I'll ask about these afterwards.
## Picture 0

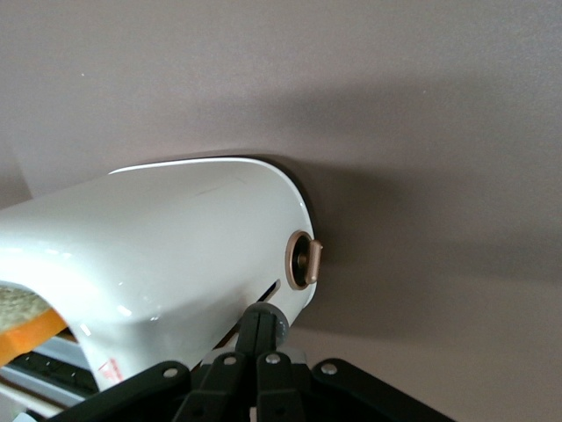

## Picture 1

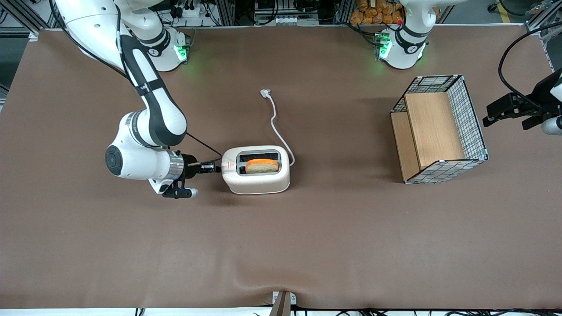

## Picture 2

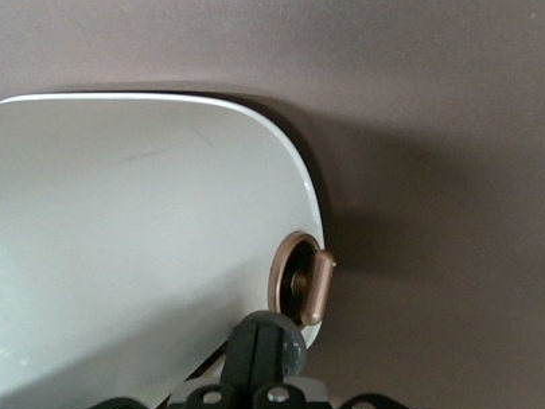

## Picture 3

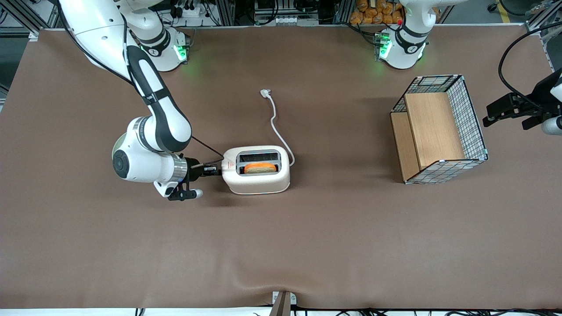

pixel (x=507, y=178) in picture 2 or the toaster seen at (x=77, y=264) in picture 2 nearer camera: The toaster seen at (x=77, y=264) in picture 2.
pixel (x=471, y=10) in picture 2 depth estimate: 18 centimeters.
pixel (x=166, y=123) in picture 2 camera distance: 20 centimeters.
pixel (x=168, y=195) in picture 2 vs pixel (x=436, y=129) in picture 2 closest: Pixel (x=168, y=195) in picture 2.
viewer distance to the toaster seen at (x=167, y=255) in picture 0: 15 centimeters.
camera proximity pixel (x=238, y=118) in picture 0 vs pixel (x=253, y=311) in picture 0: Pixel (x=253, y=311) in picture 0.
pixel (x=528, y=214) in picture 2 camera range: 19 centimeters.
